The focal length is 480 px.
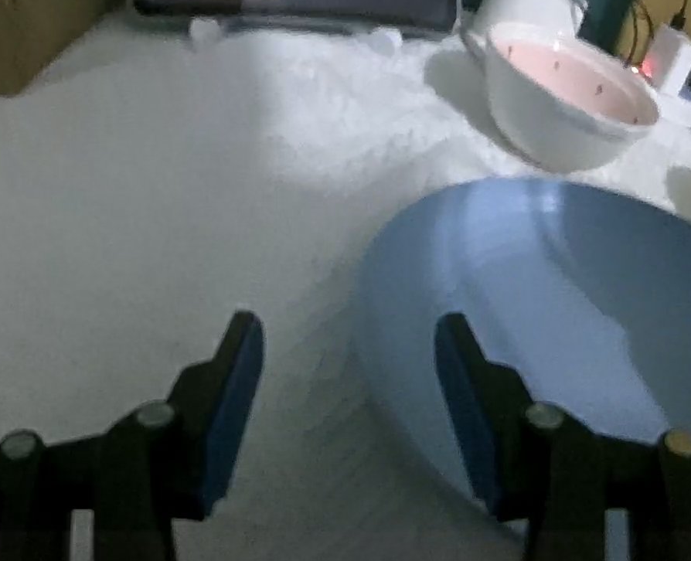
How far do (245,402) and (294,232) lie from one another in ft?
0.342

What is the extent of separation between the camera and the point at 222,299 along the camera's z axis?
17.0cm

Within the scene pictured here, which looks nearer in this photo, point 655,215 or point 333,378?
point 333,378

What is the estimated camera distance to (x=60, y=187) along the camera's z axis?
184 mm

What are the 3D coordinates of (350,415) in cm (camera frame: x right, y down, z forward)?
(0.2, 4.5, 15.2)

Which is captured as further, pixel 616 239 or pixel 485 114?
pixel 485 114

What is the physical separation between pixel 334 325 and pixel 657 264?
0.160 meters

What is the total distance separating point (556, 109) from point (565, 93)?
0.341ft

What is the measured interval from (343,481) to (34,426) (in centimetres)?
10.0

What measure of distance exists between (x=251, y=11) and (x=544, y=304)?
0.258 m

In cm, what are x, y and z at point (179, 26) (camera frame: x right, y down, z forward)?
(-11.8, -17.5, 28.3)

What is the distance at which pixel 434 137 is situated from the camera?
258 millimetres

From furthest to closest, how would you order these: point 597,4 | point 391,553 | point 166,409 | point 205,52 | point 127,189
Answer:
point 597,4 → point 205,52 → point 127,189 → point 391,553 → point 166,409

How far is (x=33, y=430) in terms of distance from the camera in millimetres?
124

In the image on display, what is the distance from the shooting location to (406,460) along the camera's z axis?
0.478ft

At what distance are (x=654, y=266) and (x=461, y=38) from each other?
0.261m

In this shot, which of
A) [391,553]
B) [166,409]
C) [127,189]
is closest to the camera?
[166,409]

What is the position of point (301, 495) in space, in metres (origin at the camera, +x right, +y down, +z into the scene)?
(-0.013, 0.066, 0.133)

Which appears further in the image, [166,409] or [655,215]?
[655,215]

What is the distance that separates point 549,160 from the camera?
0.250 meters

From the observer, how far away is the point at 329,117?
0.250m

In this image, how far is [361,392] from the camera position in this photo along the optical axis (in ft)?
0.519

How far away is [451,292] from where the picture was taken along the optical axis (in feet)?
0.605
